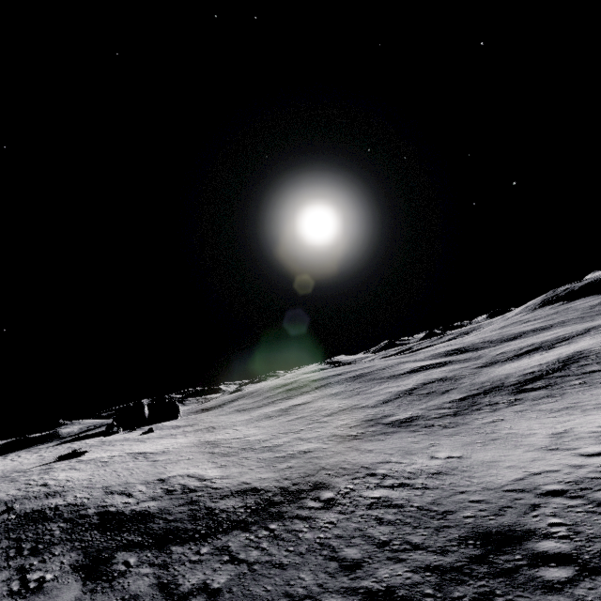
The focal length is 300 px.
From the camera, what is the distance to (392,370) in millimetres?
79125

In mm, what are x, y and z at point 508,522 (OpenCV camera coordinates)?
(9377, 10012, 13547)

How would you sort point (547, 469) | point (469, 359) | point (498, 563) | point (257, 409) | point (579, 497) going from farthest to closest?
point (257, 409) > point (469, 359) > point (547, 469) > point (579, 497) > point (498, 563)

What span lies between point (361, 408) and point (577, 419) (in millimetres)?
26845

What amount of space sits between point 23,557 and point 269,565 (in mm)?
16934

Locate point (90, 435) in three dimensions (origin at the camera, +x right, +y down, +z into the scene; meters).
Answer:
(-50.64, 32.51, 72.50)

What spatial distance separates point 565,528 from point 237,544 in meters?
16.3

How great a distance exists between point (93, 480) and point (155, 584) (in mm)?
20083

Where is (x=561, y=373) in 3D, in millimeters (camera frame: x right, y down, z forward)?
(28834, 8053, 33250)

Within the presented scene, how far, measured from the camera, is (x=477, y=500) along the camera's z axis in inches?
619

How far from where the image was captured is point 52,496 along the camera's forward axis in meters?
27.1

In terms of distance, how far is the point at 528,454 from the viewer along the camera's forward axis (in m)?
18.9

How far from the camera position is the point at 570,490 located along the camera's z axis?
14359 millimetres

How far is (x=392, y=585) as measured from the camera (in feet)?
39.6

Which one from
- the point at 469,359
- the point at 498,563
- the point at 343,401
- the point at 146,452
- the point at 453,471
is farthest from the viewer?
the point at 469,359

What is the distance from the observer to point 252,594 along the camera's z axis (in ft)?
44.4

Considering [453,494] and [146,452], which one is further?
[146,452]

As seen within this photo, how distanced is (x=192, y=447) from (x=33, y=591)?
87.8 ft

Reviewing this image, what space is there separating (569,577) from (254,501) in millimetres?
18369

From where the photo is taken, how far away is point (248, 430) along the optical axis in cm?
5031

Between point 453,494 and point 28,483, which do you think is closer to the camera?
point 453,494

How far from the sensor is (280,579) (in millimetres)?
14023

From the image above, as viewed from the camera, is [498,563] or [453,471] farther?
[453,471]
